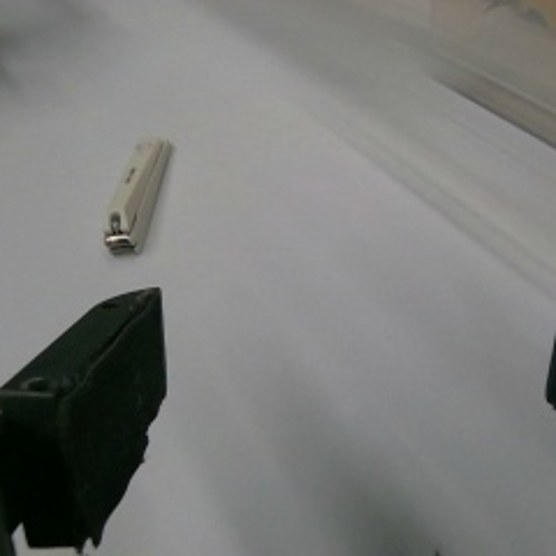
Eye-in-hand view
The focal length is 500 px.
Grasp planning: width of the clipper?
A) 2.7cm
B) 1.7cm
B)
